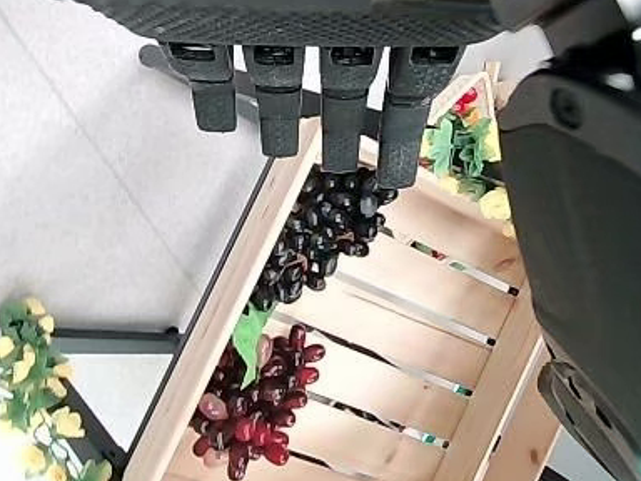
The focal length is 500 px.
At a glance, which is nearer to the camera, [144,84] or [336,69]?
[336,69]

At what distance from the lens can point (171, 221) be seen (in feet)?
2.711

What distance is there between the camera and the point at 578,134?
6.2cm

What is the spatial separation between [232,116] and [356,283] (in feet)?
1.272

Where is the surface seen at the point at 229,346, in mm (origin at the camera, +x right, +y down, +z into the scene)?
(-80, 93, 457)

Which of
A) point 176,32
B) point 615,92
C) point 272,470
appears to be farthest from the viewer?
point 272,470

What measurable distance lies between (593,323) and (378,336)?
0.493 meters

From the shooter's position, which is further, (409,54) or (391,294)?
(391,294)

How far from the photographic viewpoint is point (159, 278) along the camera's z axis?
851 mm

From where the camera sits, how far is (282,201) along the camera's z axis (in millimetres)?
407

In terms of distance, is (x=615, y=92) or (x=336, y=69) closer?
(x=615, y=92)

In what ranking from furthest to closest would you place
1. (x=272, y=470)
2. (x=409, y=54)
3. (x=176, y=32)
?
(x=272, y=470) → (x=409, y=54) → (x=176, y=32)

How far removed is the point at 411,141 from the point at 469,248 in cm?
44.2

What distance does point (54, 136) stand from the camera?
64.4cm

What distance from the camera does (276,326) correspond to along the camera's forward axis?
20.33 inches

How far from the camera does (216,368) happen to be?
45.6 centimetres

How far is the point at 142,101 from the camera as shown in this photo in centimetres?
71.2

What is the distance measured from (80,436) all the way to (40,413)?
0.198 feet

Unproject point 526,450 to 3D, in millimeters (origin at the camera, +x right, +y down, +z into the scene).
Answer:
(206, 207, 539)

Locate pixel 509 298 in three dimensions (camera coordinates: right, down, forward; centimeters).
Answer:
(22.6, 6.6, 62.3)

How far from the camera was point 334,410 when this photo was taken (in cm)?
55.4

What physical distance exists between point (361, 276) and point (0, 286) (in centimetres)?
47.8

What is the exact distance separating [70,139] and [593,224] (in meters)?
0.710
